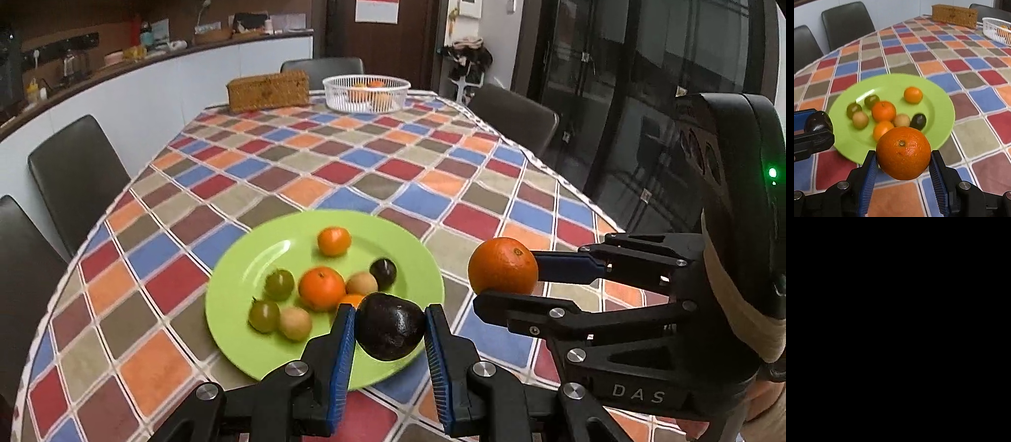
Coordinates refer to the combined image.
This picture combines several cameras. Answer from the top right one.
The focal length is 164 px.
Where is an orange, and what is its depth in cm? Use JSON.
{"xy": [904, 153], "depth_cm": 10.0}
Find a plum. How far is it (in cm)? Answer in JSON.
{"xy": [819, 122], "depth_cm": 11.8}
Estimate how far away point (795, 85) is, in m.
0.40
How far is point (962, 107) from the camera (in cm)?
30.1
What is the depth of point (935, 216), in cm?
16.5
